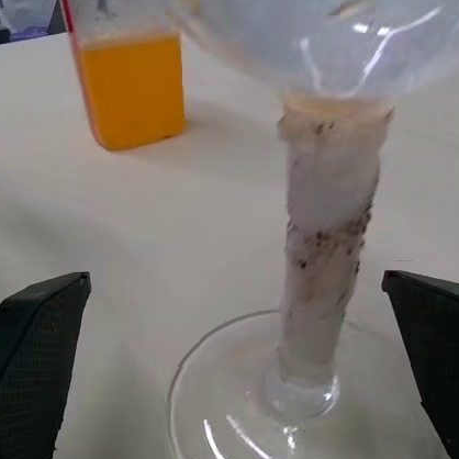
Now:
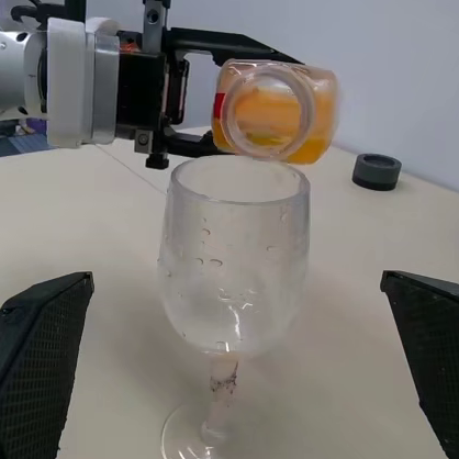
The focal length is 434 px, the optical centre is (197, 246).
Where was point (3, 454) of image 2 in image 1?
on the gripper
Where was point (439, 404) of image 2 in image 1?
on the gripper
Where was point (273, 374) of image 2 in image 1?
hidden
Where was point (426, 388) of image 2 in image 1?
on the gripper
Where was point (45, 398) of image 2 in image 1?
on the gripper
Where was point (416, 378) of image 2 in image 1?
on the gripper
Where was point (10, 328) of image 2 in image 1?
on the gripper
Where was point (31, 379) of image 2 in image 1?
on the gripper
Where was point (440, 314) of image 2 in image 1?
on the gripper
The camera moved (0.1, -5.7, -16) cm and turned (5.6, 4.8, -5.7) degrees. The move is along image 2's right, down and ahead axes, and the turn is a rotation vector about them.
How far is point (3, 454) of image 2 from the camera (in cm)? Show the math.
In image 1: it moves with the camera, so can't triangulate
Depth ≈ 6.0 cm
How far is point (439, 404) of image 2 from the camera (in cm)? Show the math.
In image 1: it moves with the camera, so can't triangulate
Depth ≈ 8.1 cm
